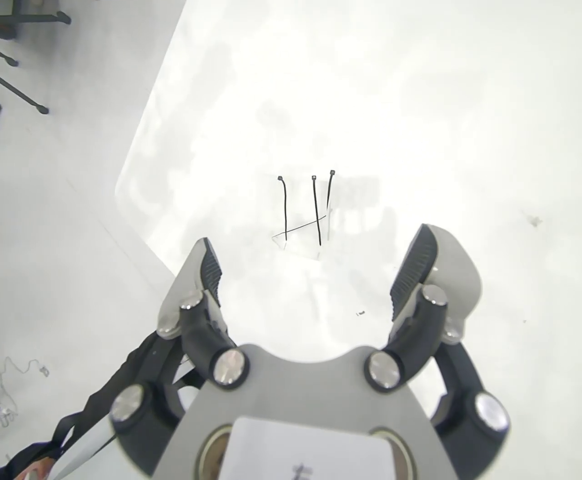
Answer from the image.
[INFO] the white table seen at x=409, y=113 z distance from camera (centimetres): 22
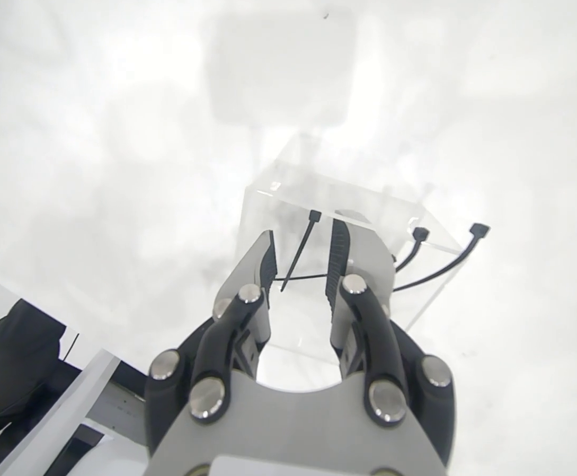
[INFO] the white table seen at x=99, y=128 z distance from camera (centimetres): 13
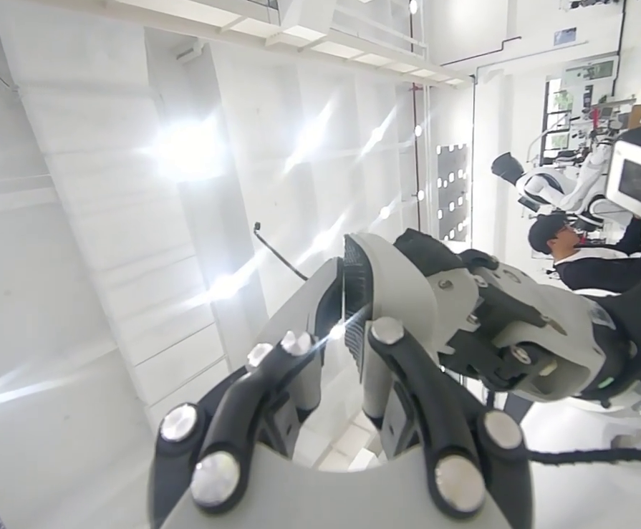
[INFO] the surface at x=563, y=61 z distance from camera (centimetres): 492
